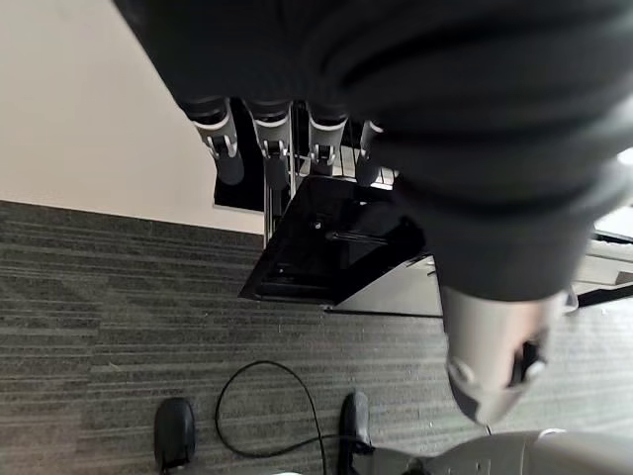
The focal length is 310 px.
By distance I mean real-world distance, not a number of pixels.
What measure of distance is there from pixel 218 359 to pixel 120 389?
0.611 ft

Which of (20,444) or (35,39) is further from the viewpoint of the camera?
(20,444)

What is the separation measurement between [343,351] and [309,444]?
22.3cm

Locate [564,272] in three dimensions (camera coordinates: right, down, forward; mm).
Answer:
(58, 4, 75)

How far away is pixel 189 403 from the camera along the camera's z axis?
638mm

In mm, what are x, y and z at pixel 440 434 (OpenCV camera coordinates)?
(305, 476, 817)

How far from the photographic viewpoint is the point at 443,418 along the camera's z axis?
0.839 m

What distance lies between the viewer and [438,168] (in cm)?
6.2

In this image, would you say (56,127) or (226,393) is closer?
(56,127)

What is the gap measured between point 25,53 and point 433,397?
3.432 feet

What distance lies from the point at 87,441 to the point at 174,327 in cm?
24.2

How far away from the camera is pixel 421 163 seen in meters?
0.064

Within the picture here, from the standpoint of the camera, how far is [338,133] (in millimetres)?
144

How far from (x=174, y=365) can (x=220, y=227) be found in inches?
13.47

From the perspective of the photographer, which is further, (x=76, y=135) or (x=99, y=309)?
(x=99, y=309)

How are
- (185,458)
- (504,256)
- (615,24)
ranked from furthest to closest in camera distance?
1. (185,458)
2. (504,256)
3. (615,24)

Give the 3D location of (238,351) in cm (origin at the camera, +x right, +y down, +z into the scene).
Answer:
(-19.9, 22.3, 71.0)

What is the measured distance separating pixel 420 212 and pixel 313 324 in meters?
0.755

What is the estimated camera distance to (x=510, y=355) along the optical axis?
0.306ft

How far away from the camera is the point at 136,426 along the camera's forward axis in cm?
59.3

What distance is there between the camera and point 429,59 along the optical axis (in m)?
0.046

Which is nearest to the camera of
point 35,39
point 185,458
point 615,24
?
point 615,24

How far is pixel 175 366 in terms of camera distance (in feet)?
2.143
